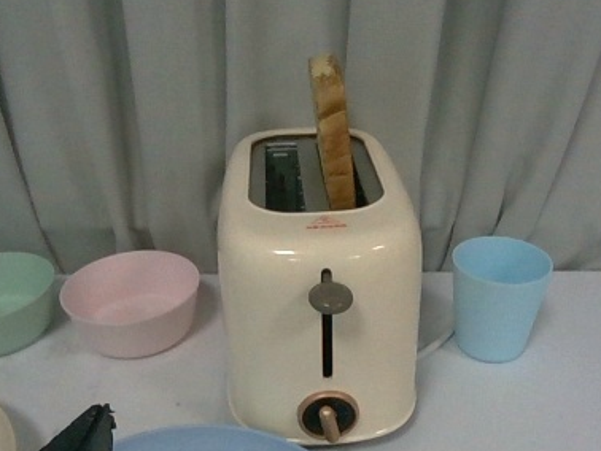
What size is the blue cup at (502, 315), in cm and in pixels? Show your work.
Physical span ≈ 10.1 cm
Opposite edges: (502, 237), (502, 361)
Span in the image = 361 − 237 = 124 px
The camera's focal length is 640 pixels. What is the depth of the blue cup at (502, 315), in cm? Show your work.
Depth = focal length × physical span ÷ span in the image = 640 × 10.1 ÷ 124 = 52.1 cm
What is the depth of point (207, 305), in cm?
58.1
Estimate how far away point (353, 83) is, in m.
0.502
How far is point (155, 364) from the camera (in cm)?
51.5
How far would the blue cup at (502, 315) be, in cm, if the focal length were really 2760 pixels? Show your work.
Depth = focal length × physical span ÷ span in the image = 2760 × 10.1 ÷ 124 = 224.8 cm
